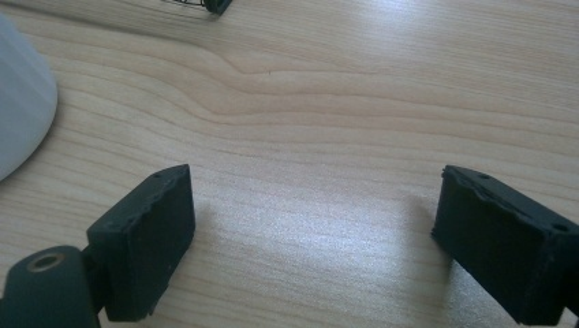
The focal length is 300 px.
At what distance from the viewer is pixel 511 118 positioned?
127 mm

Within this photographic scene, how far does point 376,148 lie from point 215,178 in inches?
2.55

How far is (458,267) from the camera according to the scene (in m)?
0.099

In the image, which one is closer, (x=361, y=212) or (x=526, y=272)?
(x=526, y=272)

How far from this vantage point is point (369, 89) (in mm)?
134

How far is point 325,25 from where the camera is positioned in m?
0.153

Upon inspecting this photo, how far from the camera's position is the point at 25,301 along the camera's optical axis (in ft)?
0.153

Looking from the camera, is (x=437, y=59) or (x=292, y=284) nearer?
(x=292, y=284)

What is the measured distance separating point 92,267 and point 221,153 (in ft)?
0.216

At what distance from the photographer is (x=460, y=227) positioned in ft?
0.257

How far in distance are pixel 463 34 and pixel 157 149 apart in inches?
6.18

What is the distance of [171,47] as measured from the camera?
146mm

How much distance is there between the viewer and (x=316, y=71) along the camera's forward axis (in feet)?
0.455

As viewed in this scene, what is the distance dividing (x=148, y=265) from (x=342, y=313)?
6.0cm

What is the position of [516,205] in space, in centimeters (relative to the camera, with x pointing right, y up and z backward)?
(5.1, -0.9, -6.5)

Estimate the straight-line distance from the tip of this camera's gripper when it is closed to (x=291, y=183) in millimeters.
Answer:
8

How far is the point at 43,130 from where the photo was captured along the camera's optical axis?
11.6 cm

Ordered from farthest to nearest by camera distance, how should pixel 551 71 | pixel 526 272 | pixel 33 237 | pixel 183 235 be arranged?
pixel 551 71
pixel 33 237
pixel 183 235
pixel 526 272

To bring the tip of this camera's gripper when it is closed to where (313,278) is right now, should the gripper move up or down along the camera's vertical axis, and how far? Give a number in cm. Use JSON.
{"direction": "down", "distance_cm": 3.1}

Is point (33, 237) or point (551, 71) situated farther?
point (551, 71)

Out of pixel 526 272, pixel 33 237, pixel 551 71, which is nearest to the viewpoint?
pixel 526 272

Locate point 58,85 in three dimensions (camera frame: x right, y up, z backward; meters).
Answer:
(-0.105, 0.036, -0.135)

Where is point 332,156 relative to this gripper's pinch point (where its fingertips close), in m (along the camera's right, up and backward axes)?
(0.008, 0.009, -0.005)

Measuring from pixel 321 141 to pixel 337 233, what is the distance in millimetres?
38

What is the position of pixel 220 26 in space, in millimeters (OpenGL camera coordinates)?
(-35, 71, -153)

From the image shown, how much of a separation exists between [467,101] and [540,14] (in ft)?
0.263

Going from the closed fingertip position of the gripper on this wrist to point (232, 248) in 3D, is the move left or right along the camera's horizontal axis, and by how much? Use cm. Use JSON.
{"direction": "left", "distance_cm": 2.8}
